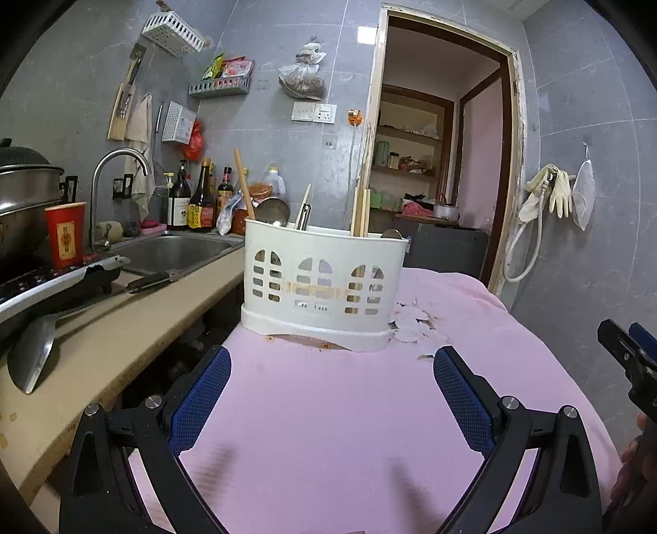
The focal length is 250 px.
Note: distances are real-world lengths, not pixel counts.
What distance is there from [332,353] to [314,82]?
36.80 inches

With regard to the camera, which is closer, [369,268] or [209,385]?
[209,385]

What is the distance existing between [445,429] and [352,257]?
0.18 meters

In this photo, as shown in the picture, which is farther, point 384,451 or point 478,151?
point 478,151

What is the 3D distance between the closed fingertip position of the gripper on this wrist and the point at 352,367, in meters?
0.13

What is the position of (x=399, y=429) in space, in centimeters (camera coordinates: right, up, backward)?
(5.5, -12.2, -17.0)

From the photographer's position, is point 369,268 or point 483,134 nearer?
point 369,268

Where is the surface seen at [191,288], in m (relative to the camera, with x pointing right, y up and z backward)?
(-0.221, -0.018, -0.359)

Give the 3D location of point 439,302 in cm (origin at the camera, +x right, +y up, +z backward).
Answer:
(21.6, -5.0, -46.6)

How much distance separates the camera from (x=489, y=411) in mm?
61

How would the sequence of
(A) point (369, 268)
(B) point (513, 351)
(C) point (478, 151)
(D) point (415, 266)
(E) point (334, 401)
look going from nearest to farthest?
(E) point (334, 401), (A) point (369, 268), (B) point (513, 351), (D) point (415, 266), (C) point (478, 151)

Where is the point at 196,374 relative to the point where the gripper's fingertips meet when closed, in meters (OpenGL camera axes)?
(-0.051, -0.002, 0.049)

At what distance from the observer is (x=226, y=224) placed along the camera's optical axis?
0.80 meters

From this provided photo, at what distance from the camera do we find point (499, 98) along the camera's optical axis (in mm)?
1065

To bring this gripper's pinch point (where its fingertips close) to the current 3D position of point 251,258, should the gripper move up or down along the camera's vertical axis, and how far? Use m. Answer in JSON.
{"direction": "up", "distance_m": 0.056}

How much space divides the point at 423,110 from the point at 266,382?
2613mm

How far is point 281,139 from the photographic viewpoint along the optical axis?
875mm

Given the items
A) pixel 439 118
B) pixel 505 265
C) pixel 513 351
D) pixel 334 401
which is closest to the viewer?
pixel 334 401

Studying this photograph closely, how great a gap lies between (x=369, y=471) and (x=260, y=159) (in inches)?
40.24

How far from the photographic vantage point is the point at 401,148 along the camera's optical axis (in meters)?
2.07

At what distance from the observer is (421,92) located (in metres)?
1.77

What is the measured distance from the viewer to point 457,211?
1591mm

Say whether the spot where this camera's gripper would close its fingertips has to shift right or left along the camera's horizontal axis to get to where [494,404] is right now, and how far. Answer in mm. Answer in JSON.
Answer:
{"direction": "right", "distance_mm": 55}

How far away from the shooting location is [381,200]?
2.09m

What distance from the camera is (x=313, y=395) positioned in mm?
201

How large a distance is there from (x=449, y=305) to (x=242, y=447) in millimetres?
440

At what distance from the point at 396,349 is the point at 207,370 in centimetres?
24.7
